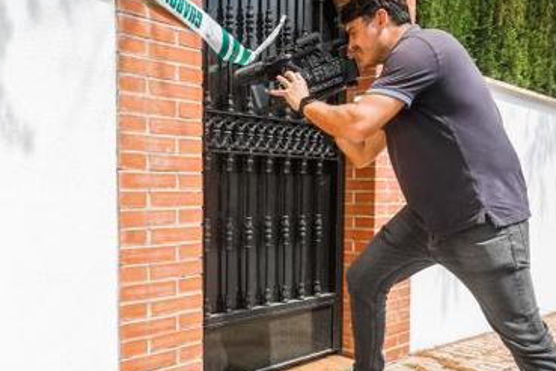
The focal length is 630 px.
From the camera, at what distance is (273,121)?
4.02 metres

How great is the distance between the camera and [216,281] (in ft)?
12.1

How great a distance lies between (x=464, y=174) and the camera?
2.72m

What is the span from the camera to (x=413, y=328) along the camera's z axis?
4866 millimetres

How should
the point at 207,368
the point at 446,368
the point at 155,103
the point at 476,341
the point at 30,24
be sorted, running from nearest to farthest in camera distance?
the point at 30,24 → the point at 155,103 → the point at 207,368 → the point at 446,368 → the point at 476,341

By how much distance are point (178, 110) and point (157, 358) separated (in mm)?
1216

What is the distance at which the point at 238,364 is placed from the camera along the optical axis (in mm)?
3887

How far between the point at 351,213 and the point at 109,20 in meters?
2.41

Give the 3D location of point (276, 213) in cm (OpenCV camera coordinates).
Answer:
(-2, 19, 413)

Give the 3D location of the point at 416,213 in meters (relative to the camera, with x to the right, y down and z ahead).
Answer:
(0.62, 0.13, 2.97)

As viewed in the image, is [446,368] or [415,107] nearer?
[415,107]

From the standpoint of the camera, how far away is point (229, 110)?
3729 mm

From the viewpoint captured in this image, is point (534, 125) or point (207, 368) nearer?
point (207, 368)

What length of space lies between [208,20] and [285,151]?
117cm

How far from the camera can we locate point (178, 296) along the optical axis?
3071 millimetres

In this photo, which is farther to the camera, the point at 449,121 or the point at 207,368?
the point at 207,368

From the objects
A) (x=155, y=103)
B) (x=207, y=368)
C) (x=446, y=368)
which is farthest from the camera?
(x=446, y=368)

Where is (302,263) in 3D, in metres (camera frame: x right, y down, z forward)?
(0.16, 0.53, 4.32)

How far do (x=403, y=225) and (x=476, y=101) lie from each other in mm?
730

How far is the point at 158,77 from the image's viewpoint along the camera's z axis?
2.99 metres

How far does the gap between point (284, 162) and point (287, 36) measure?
835 millimetres

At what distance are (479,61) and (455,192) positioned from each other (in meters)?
3.27

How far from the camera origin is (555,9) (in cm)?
708
